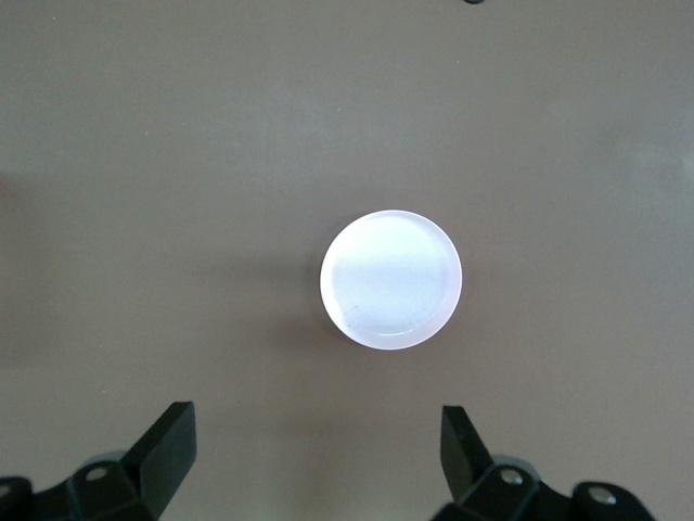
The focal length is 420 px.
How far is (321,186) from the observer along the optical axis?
21.32 inches

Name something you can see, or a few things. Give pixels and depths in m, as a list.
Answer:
- white plate (390, 278): 0.562 m

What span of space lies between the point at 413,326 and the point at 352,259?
0.124 m

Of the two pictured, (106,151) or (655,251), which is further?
(655,251)

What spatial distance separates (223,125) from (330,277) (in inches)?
9.21

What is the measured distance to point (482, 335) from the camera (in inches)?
22.99

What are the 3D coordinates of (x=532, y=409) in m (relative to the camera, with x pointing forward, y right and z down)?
(0.604, 0.266, 0.214)

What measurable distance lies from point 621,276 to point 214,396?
0.591 m

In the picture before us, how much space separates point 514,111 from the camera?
54.0cm

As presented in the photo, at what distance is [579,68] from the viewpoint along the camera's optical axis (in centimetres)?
53.6

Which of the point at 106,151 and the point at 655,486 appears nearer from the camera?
the point at 106,151

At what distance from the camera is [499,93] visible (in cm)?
53.5

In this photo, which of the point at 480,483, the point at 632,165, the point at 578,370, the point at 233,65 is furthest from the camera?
the point at 578,370

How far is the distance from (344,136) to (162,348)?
0.372 meters

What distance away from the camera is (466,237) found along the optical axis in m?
0.562

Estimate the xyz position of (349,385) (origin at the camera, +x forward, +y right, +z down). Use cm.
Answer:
(58.5, 0.0, 17.2)

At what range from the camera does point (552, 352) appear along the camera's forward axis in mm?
593

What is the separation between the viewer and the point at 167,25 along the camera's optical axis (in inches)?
19.81
